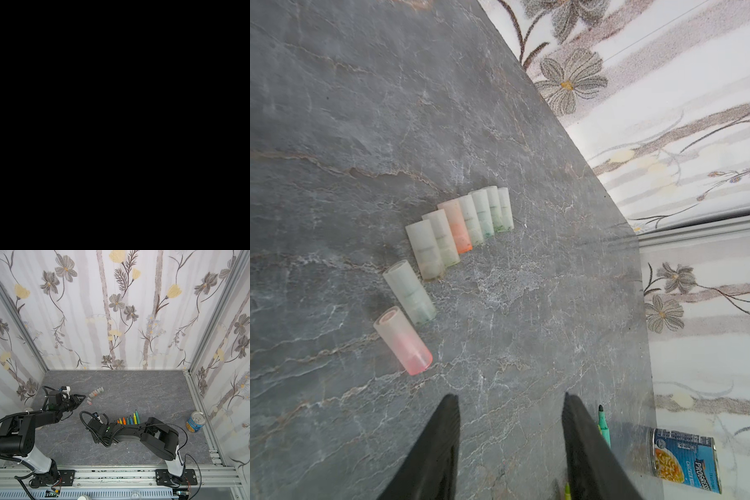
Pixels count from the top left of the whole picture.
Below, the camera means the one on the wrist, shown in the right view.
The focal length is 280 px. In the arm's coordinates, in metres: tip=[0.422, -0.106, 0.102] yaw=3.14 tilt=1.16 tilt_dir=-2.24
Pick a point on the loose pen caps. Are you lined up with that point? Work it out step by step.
Loose pen caps: pixel (447, 236)
Where the gripper would land if lowered straight down: (365, 390)
Offset right in the picture ≈ 0.033 m
Offset up in the picture ≈ 0.086 m
Picture right, in the arm's axes = (cos(yaw), sin(yaw)) = (cos(3.14), sin(3.14)) = (-1.000, 0.002)
Picture up, in the arm's axes = (-sin(yaw), cos(yaw)) = (-0.002, -1.000)
Move = offset right × picture right + offset up × picture up = 0.033 × (-1.000, 0.002) + 0.086 × (-0.002, -1.000) = (-0.033, -0.086) m
Target = tip + move = (0.422, -0.106) + (-0.033, -0.086) = (0.389, -0.192) m
Distance to move = √((-0.033)² + (-0.086)²) = 0.092 m
Lined up (within 0.02 m)? 0.092 ≥ 0.02, so no
